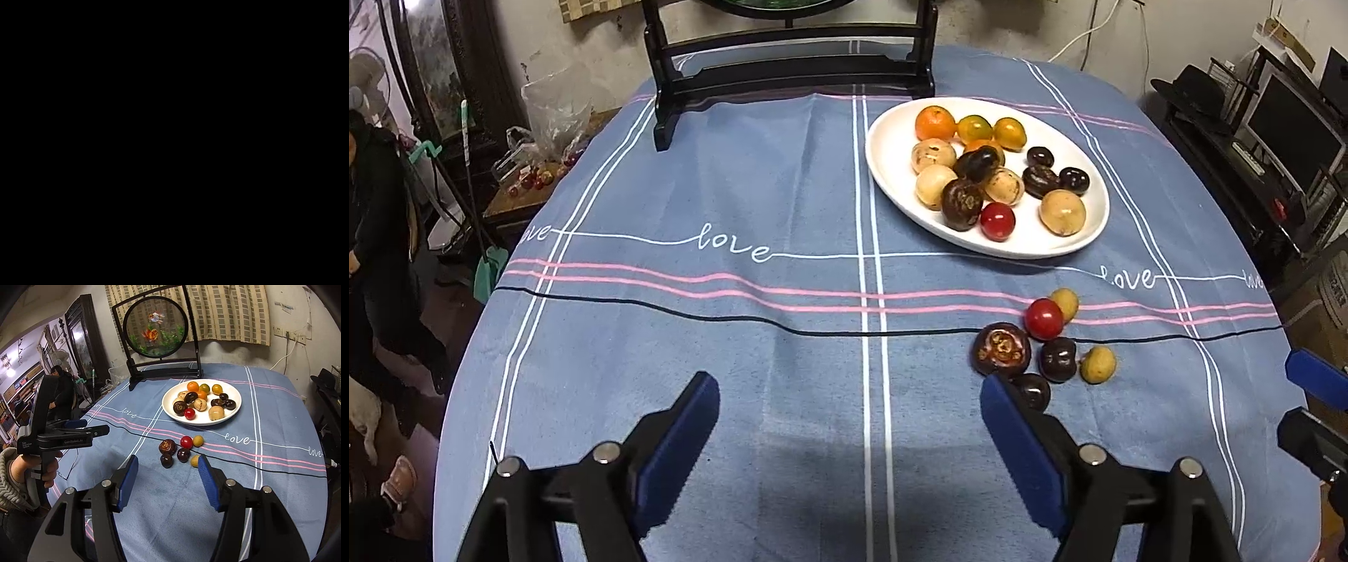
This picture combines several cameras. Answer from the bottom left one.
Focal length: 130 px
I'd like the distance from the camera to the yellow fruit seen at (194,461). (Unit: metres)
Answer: 0.263 metres
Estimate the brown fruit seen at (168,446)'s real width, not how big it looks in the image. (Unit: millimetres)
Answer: 41 millimetres
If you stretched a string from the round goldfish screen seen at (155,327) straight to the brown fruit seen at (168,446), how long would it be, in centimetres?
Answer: 48.4 centimetres
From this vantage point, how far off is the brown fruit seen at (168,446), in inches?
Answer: 11.8 inches
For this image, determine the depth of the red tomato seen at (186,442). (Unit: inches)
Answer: 11.8 inches
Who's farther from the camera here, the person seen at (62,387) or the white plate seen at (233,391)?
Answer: the person
